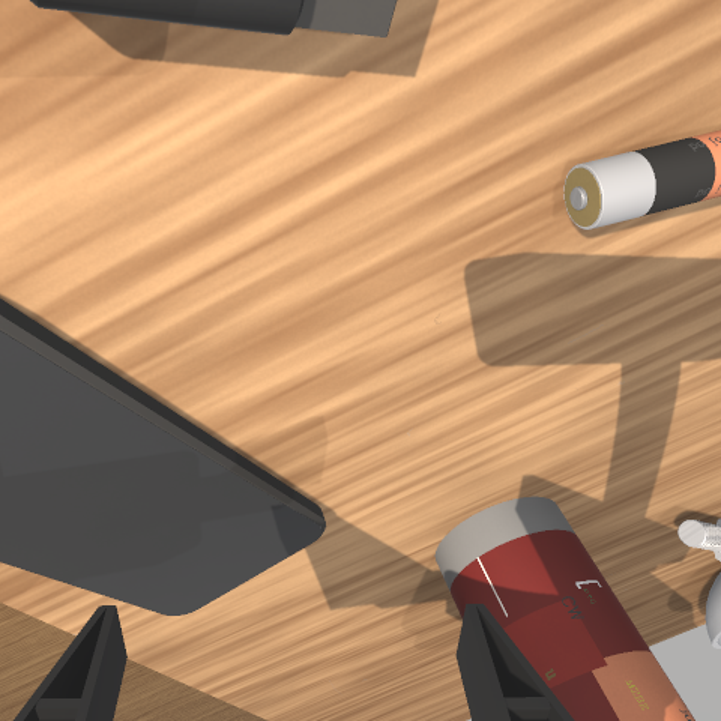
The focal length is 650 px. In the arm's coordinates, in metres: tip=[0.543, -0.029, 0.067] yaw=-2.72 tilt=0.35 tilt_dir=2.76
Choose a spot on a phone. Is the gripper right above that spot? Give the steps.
Phone: at (41, 461)
Where the gripper would land: (225, 384)
Error right in the image ≈ -0.046 m
Error up in the image ≈ -0.006 m
Image right, in the arm's axes = (cos(yaw), sin(yaw)) = (cos(-2.72), sin(-2.72)) = (-0.912, -0.409)
Image up, in the arm's axes = (-sin(yaw), cos(yaw)) = (0.409, -0.912)
Move = error right × image right + error up × image up = -0.046 × (-0.912, -0.409) + (-0.006) × (0.409, -0.912) = (0.039, 0.024) m
New position = tip + move = (0.543, -0.029) + (0.039, 0.024) = (0.582, -0.005) m
Distance to move = √(0.039² + 0.024²) = 0.046 m
Lined up (within 0.02 m)? 0.046 ≥ 0.02, so no
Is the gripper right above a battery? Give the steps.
Battery: at (664, 176)
Where the gripper would land: (225, 384)
Error right in the image ≈ 0.095 m
Error up in the image ≈ 0.051 m
Image right, in the arm's axes = (cos(yaw), sin(yaw)) = (cos(-2.72), sin(-2.72)) = (-0.912, -0.409)
Image up, in the arm's axes = (-sin(yaw), cos(yaw)) = (0.409, -0.912)
Move = error right × image right + error up × image up = 0.095 × (-0.912, -0.409) + 0.051 × (0.409, -0.912) = (-0.066, -0.085) m
New position = tip + move = (0.543, -0.029) + (-0.066, -0.085) = (0.477, -0.114) m
Distance to move = √((-0.066)² + (-0.085)²) = 0.108 m
Lined up (within 0.02 m)? 0.108 ≥ 0.02, so no
